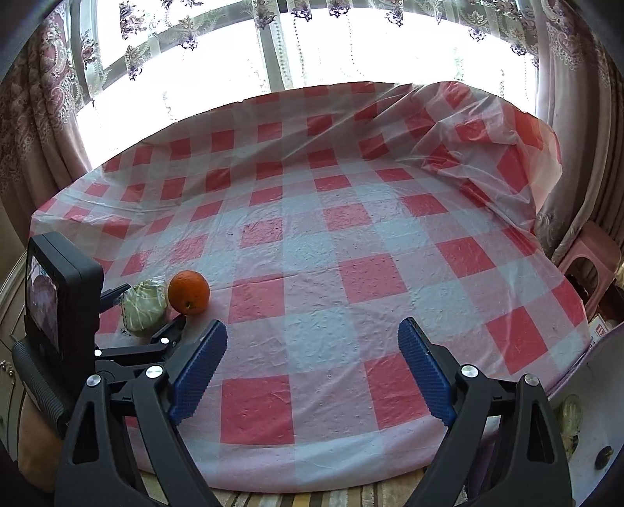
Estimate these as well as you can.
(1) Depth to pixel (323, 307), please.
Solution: 21.0 cm
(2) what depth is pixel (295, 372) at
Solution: 16.8 cm
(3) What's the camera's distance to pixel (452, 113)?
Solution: 29.3 cm
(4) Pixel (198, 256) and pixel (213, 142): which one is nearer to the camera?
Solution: pixel (198, 256)
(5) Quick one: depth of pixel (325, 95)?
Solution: 46.3 cm
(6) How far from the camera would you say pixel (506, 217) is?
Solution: 24.1 cm
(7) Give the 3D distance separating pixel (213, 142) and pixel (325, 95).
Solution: 28.4 cm
